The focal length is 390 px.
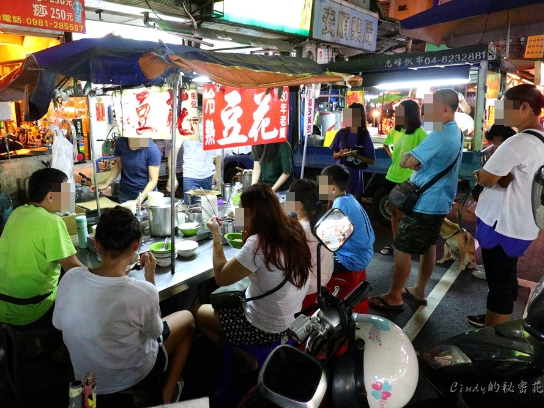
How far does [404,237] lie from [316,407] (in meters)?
3.01

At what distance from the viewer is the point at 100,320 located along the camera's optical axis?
83.7 inches

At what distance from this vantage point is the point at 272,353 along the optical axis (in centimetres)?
179

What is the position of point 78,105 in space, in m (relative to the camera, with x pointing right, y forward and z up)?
(-5.01, 9.90, 2.54)

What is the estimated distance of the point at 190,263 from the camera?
11.4ft

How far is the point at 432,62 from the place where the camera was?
665 centimetres

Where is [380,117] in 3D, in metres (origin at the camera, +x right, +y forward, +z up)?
(3.18, 11.46, 2.54)

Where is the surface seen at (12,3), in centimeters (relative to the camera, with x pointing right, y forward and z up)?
(-333, 490, 257)

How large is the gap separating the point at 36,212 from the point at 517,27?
6.82 m

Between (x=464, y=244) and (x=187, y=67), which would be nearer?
(x=187, y=67)

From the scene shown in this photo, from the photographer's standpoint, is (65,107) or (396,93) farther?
(396,93)

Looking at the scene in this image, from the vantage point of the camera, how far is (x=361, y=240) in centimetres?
362

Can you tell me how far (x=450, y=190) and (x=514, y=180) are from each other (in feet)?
2.76

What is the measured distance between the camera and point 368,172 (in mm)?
8039

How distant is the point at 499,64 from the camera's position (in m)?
6.58

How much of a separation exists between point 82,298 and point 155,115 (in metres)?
2.38

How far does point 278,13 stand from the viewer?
7.87 meters

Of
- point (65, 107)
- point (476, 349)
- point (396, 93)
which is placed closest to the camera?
point (476, 349)

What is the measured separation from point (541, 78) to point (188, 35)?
10.2 m

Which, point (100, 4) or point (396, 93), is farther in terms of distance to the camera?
point (396, 93)

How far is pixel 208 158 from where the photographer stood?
21.1 ft

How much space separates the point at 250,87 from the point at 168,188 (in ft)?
14.3

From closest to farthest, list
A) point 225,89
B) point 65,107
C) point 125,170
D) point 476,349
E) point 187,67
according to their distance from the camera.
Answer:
point 476,349 → point 187,67 → point 225,89 → point 125,170 → point 65,107
